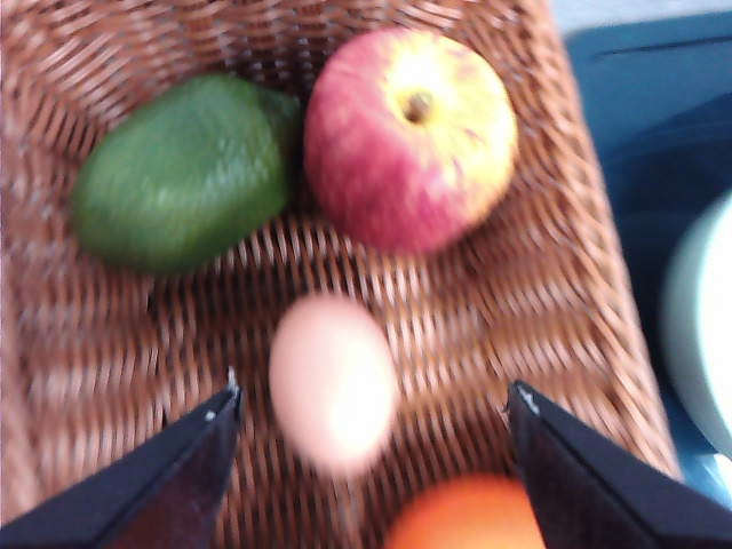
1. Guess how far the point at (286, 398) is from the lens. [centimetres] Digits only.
17.5
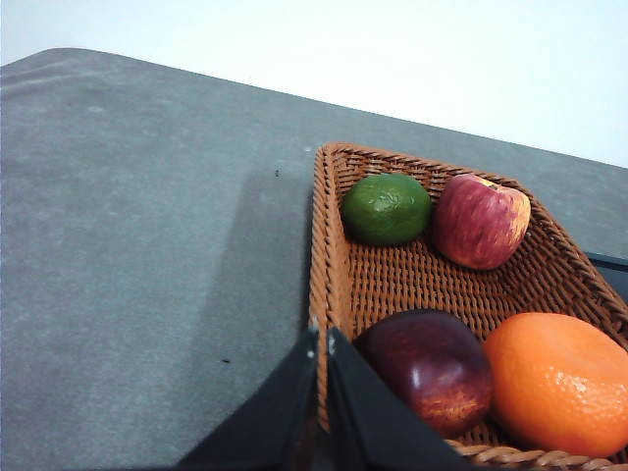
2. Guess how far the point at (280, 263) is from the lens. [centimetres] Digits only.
34.0
